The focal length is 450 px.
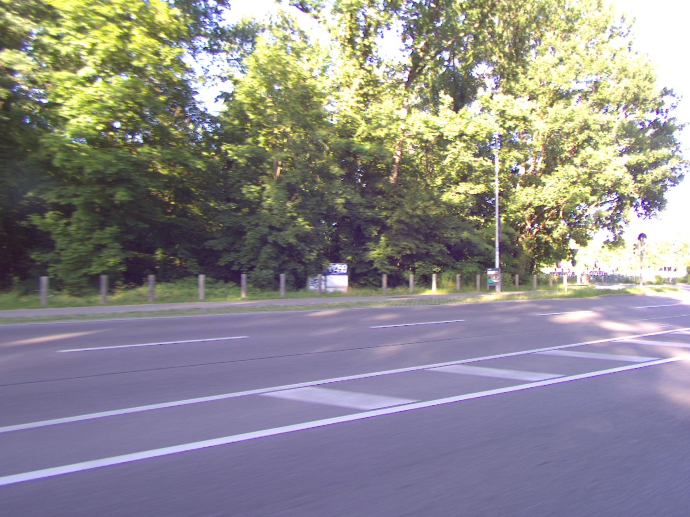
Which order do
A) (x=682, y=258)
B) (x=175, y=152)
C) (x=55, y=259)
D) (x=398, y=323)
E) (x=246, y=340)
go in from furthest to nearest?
(x=682, y=258)
(x=55, y=259)
(x=175, y=152)
(x=398, y=323)
(x=246, y=340)

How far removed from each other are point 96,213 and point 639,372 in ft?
53.5

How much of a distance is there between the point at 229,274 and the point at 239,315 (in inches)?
473

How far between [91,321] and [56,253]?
932 cm

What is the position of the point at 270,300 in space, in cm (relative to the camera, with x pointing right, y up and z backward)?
(-230, -125, -1381)

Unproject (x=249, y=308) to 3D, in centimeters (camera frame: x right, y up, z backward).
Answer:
(-252, -125, -1175)

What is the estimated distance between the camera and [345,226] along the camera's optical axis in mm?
23508

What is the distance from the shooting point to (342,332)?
8559mm

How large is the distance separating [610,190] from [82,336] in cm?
3128

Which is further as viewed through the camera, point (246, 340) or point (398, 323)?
point (398, 323)

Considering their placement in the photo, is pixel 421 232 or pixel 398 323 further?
pixel 421 232

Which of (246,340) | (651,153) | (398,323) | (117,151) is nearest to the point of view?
(246,340)

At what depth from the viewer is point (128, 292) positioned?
15661mm

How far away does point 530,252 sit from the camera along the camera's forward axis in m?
31.1

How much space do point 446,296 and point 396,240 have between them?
6217 mm

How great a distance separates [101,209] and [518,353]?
49.1 ft

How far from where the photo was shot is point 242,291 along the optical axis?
17.0m

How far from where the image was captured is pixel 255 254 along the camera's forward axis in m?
19.9

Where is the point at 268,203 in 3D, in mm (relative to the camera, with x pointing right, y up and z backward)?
(-3350, 2297, -19529)

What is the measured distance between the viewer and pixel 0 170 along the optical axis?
52.1ft

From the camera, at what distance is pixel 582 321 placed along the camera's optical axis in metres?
11.3

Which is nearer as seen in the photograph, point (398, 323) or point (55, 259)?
point (398, 323)

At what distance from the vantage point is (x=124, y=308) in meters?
11.2
